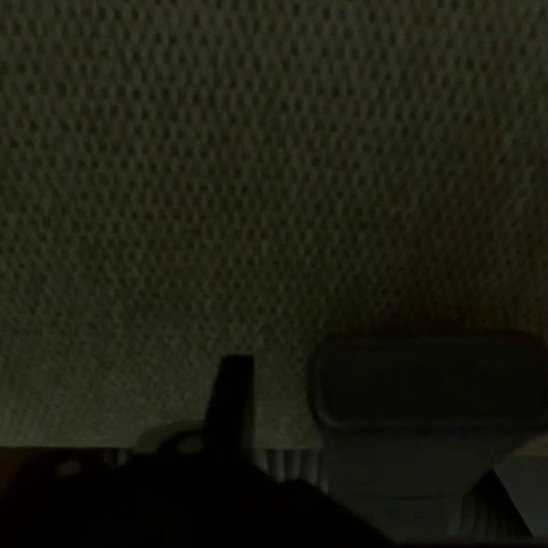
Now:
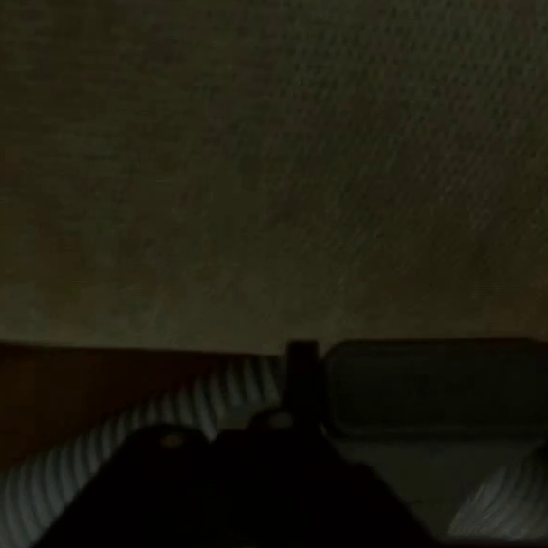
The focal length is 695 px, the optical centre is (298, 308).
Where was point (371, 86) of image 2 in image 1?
[228, 158]
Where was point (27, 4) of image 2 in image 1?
out of view
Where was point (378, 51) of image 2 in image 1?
[232, 116]
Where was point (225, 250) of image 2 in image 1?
[77, 347]
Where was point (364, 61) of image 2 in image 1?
[215, 127]
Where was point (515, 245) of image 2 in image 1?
[426, 334]
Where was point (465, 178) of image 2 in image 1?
[359, 262]
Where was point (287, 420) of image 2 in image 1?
on the gripper
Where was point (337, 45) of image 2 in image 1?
[179, 108]
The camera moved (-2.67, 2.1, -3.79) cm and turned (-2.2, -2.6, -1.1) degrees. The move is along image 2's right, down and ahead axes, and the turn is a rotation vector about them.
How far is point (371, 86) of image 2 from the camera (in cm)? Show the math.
Match in image 1: (228, 158)
Lens distortion: small
With the camera's turn undone = (228, 158) rotated by (2.2, 2.6, 1.1) degrees = (262, 129)
Parallax in x = 262 - 371 = -109 px
Pixels from centre = 262 - 298 = -36 px
Depth = (focal length * move right - pixels from centre * move ahead) / parallax = (695 * (-2.67) - (-36) * (-3.79)) / (-109) = (-1855.65 - 136.44) / (-109) = -1992.09 / (-109) = 18.3 cm
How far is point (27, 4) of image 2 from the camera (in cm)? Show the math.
Match in image 1: out of view, so can't triangulate
Estimated depth ~ 16.9 cm
